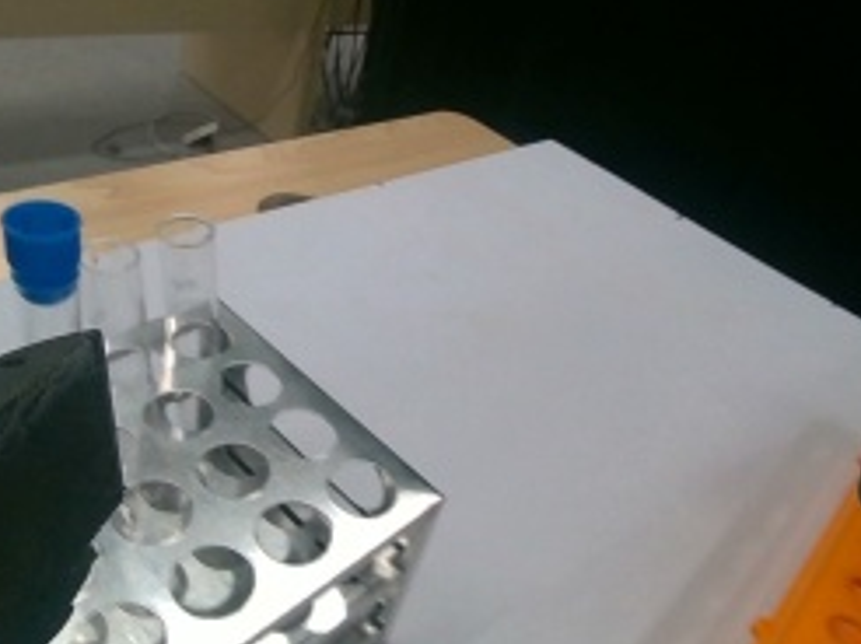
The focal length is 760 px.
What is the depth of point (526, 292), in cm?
43.5
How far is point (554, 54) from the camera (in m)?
1.35
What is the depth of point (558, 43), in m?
1.33
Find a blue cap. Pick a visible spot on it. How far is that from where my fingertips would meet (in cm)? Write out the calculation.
Where the fingertips would meet: pixel (476, 356), depth ≈ 11.2 cm
Blue cap: pixel (40, 222), depth ≈ 16.5 cm
Forward = object depth − fingertip depth = 16.5 − 11.2 = 5.3 cm
Right of the fingertips ≈ -9.0 cm
Down from the fingertips ≈ -2.8 cm
Total distance = √(forward² + right² + down²) = √(5.3² + (-9.0)² + (-2.8)²) = 10.8 cm
